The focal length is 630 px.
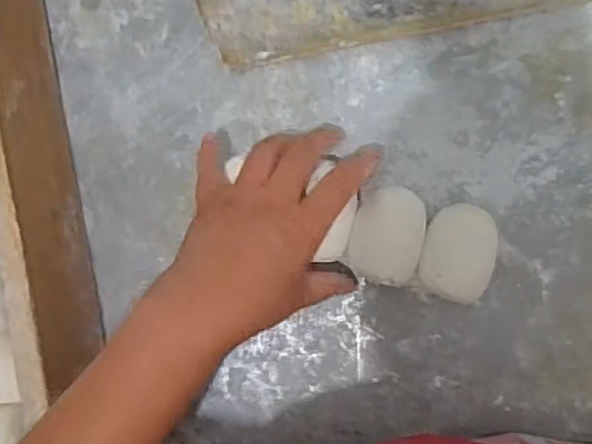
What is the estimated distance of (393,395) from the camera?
0.442 m

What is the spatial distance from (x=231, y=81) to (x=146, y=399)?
23.4 centimetres

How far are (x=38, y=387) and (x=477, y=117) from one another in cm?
33.4

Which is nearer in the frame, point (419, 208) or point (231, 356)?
point (419, 208)

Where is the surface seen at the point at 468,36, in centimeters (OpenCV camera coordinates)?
(12.2, -13.2, 42.9)

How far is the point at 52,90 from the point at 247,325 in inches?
9.94

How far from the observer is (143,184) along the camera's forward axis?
0.486 meters

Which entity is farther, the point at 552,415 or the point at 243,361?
the point at 243,361

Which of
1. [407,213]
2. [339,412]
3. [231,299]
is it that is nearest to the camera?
[231,299]

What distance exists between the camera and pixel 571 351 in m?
0.416

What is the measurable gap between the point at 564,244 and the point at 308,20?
23.5 cm

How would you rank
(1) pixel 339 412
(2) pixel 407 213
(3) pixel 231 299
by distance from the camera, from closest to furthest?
(3) pixel 231 299, (2) pixel 407 213, (1) pixel 339 412

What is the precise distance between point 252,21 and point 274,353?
0.234 metres

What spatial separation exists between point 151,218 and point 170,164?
0.138ft

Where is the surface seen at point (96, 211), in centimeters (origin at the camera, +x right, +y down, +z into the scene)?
(-14.6, -0.9, 49.5)

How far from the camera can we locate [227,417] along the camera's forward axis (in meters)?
0.467

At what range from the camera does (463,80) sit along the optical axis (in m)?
0.430

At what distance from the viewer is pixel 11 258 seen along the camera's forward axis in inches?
16.80

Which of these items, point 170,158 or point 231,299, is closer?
point 231,299

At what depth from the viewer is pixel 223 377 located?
47.1 centimetres

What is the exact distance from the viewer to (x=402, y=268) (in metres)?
0.408

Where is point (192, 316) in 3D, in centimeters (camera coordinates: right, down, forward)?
(-5.4, 5.1, 35.4)

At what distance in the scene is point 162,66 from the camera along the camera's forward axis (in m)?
0.482
